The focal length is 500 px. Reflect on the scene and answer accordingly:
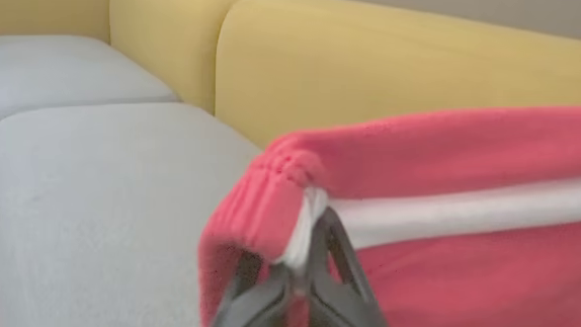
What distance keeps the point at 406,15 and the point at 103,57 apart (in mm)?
1309

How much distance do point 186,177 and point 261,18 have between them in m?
0.523

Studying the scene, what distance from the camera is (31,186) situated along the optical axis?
85.9 cm

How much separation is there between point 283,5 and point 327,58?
0.281m

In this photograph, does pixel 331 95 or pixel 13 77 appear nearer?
pixel 331 95

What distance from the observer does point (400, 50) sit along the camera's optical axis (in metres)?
0.861

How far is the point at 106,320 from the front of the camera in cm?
55.4

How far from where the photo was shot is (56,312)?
576 millimetres

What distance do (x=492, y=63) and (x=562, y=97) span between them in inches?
5.00

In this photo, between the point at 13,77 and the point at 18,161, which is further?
the point at 13,77

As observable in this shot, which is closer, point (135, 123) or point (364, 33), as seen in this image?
point (364, 33)

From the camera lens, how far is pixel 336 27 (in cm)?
102.1

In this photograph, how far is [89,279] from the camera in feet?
2.039

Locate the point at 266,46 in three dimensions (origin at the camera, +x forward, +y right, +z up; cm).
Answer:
(121.0, -5.6, 28.3)

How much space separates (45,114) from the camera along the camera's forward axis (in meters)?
1.188

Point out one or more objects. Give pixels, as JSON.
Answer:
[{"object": "garment", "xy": [540, 325]}]

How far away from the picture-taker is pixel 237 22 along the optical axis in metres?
1.346

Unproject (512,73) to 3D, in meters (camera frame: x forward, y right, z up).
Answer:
(0.692, 0.312, 0.126)
